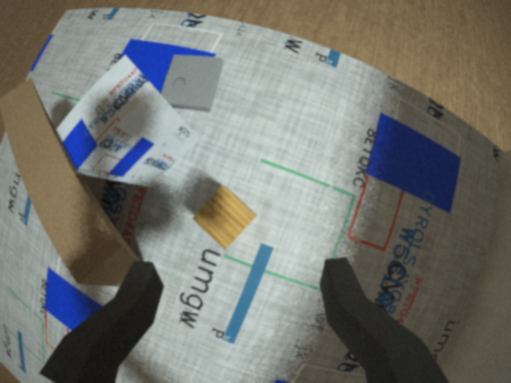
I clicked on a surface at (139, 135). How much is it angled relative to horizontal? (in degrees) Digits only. 90
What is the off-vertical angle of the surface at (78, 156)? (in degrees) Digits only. 90
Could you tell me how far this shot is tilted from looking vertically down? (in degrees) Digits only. 4
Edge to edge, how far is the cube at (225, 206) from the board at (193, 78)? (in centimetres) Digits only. 8.9
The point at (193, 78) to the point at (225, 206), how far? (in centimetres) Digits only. 15.4
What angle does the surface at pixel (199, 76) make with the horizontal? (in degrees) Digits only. 0
